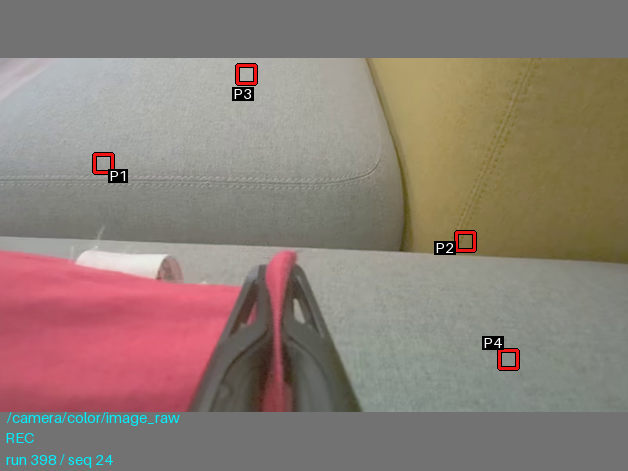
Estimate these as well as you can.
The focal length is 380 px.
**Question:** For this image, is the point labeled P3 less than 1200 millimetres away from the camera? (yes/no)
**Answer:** yes

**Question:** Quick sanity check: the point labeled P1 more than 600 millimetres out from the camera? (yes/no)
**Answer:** no

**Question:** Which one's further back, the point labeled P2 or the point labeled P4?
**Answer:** the point labeled P2

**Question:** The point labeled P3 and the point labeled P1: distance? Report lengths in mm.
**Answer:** ~227 millimetres

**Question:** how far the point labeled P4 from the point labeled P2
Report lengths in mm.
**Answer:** ~190 millimetres

